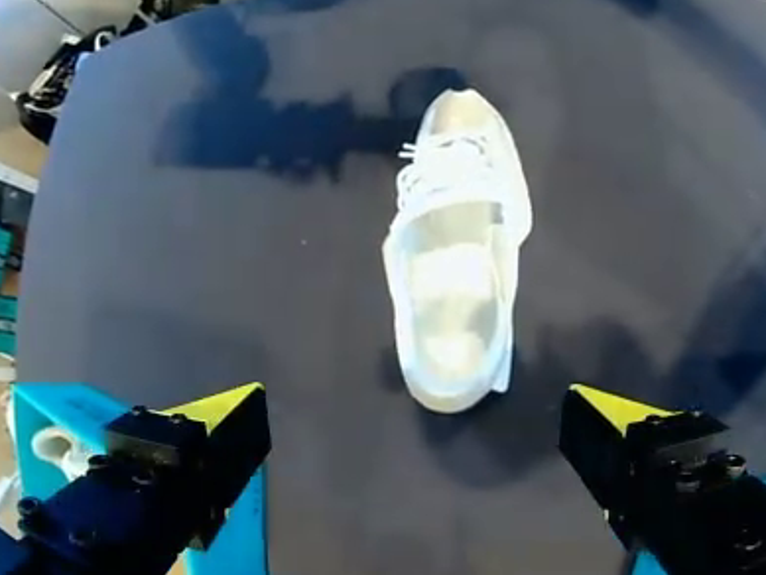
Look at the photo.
Looking at the shoe, how wide is it?
about 4.0 inches
Report the depth value at the shoe.
about 11.7 inches
